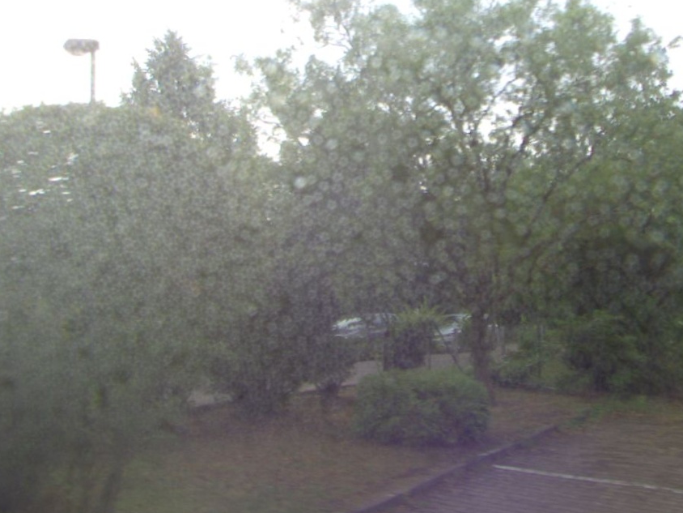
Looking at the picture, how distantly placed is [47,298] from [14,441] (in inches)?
82.1

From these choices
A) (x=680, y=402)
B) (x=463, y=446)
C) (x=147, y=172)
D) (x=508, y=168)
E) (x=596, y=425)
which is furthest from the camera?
(x=680, y=402)

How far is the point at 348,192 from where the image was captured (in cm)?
1026

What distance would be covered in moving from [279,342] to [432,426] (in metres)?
2.63

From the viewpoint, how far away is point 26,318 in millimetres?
3901

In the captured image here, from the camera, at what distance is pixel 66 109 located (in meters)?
4.25

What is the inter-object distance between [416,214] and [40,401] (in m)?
5.43

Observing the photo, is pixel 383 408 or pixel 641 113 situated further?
pixel 641 113

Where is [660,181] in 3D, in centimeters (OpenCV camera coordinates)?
(396, -88, 979)

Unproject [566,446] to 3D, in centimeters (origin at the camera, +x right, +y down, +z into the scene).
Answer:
(251, 204, 870)

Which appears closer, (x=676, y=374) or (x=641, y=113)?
(x=641, y=113)

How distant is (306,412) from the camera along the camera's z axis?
1097 cm

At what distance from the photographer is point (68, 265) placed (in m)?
4.26

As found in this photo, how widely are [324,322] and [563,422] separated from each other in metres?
3.25

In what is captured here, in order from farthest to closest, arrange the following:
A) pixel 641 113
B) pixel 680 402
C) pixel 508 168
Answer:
pixel 680 402, pixel 508 168, pixel 641 113

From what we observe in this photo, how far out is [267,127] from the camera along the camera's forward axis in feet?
37.7

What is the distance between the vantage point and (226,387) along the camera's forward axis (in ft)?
35.1

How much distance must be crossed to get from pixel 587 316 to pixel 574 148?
10.8ft

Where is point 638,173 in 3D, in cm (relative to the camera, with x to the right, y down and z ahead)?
(391, -104, 1039)

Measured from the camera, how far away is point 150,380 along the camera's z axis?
14.7ft

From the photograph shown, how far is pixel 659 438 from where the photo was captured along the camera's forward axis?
9.21 m

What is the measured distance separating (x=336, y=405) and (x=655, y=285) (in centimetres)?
593

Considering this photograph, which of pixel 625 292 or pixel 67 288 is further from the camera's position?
pixel 625 292
